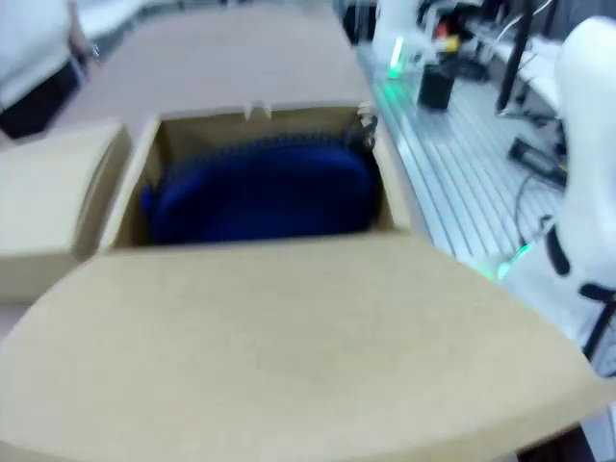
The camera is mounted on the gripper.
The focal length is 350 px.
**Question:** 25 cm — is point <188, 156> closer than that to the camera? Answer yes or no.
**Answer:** no

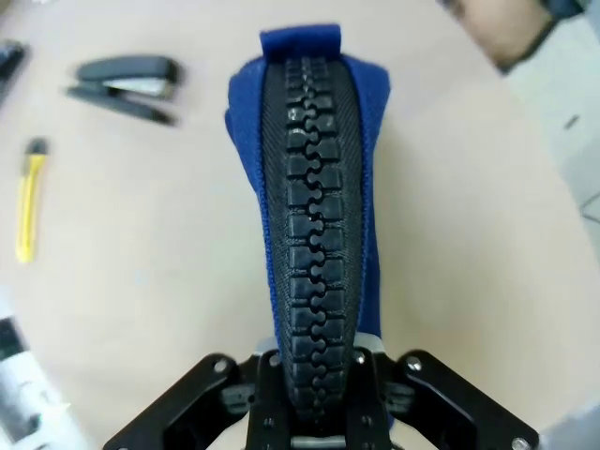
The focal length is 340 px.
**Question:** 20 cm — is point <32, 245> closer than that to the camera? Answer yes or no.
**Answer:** no

